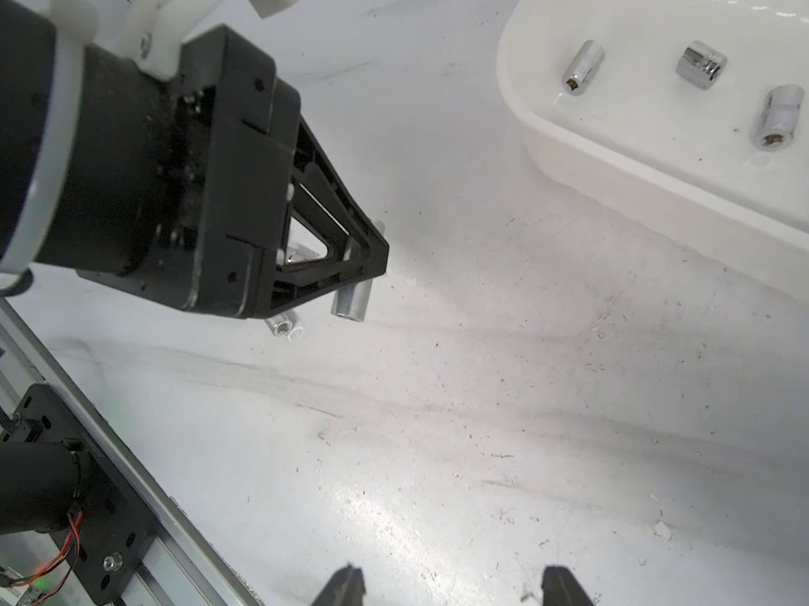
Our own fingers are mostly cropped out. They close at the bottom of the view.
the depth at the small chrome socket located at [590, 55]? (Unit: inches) 10.4 inches.
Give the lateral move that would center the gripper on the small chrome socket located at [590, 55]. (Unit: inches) Right by 3.4 inches.
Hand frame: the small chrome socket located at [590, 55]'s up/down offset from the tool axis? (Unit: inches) Up by 5.3 inches.
